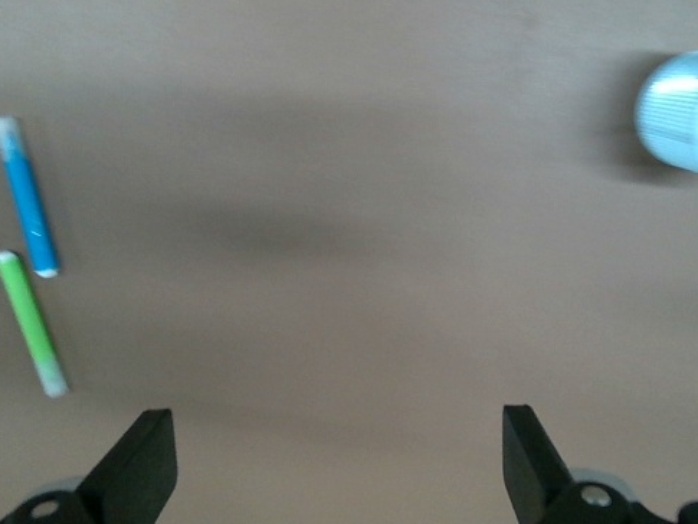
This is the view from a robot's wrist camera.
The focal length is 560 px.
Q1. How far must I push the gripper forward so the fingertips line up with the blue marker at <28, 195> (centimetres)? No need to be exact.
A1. Roughly 29 cm.

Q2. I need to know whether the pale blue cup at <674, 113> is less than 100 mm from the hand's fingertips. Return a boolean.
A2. False

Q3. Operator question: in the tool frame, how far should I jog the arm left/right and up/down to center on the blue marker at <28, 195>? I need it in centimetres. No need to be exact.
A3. 27 cm to the left, 4 cm up.

